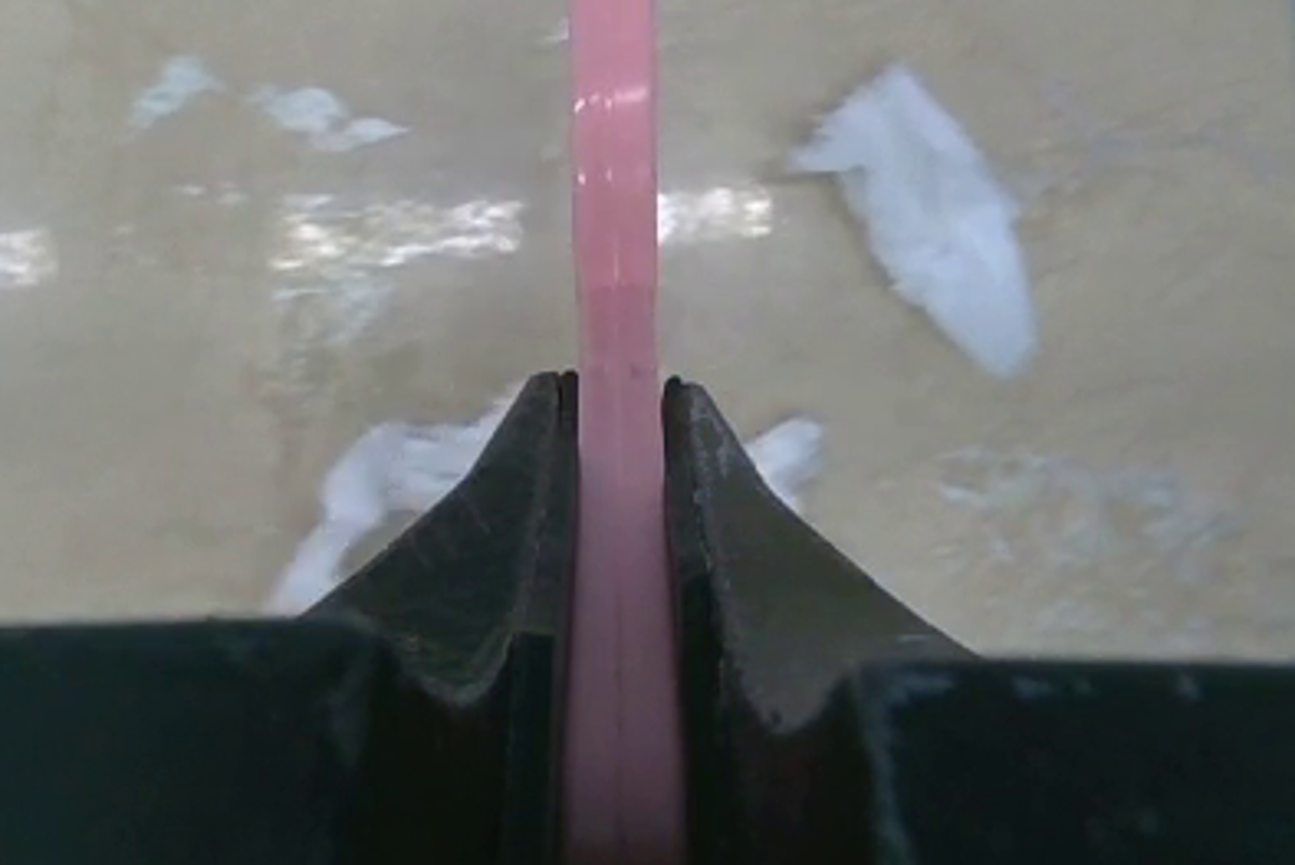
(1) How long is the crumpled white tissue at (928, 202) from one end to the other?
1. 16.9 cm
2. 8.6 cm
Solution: 2.
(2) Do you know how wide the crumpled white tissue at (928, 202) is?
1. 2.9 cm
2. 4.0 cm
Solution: 2.
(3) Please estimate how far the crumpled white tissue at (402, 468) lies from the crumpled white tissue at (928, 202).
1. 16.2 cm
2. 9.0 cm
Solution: 1.
